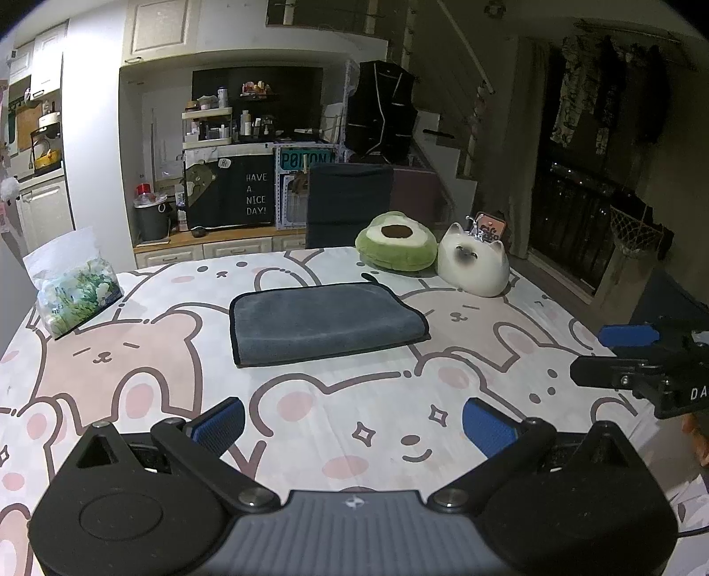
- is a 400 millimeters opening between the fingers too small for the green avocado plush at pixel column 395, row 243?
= Nope
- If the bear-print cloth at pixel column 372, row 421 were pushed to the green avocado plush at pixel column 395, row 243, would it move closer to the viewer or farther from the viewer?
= farther
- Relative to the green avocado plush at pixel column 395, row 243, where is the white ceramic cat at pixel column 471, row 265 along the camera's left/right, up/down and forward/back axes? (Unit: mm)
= 156 right, 45 down, 20 back
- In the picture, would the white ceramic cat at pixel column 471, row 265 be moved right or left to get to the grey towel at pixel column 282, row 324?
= left
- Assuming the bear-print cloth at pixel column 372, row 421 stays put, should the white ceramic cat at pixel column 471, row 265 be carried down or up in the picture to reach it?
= down
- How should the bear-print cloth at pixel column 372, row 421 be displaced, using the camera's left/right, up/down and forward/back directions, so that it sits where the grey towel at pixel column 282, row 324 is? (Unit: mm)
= 134 left, 116 up, 113 forward
